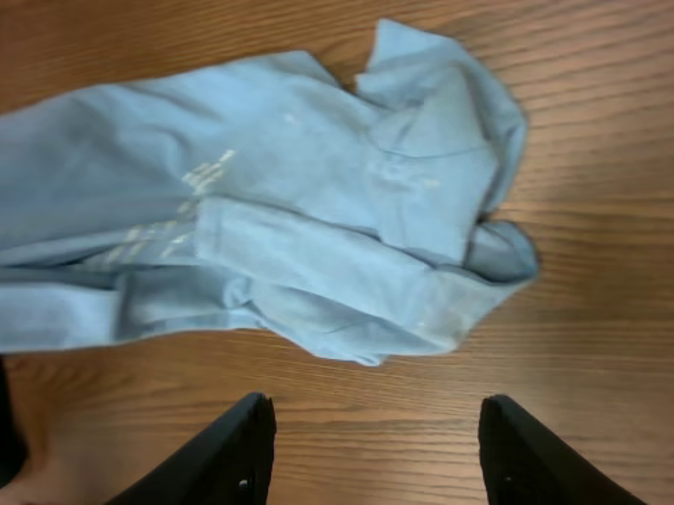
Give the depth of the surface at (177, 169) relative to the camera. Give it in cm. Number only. 36.6
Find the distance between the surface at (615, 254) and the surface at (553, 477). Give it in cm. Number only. 25.9
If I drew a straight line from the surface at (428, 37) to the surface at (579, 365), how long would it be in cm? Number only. 24.0
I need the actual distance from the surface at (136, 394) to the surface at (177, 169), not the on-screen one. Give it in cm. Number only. 26.0
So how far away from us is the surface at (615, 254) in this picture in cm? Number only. 27.0
